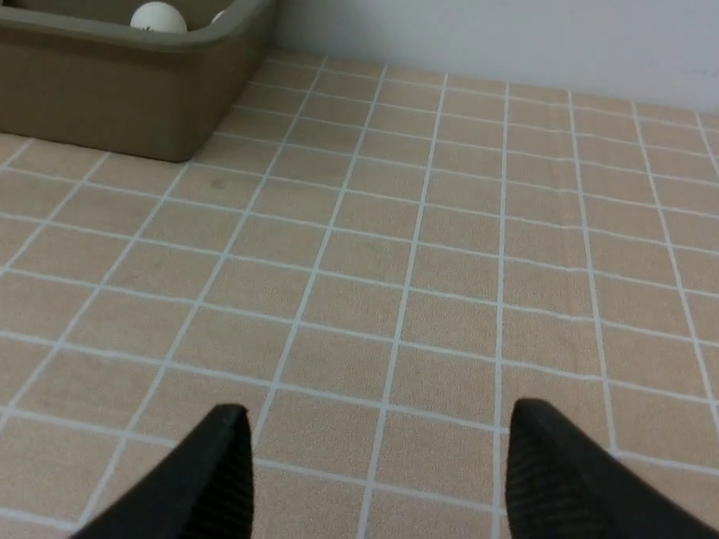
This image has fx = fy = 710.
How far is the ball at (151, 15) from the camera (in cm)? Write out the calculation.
Actual size ~ 3.4 cm
Edge pixels: (134, 14), (183, 19)
Size in the image = sqrt((183 - 134)**2 + (19 - 14)**2) = 49 px
Distance = focal length * actual size / size in the image = 710 * 3.4 / 49 = 49.3 cm
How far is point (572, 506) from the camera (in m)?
0.089
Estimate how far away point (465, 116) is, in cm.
51.5
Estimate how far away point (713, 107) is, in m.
0.555
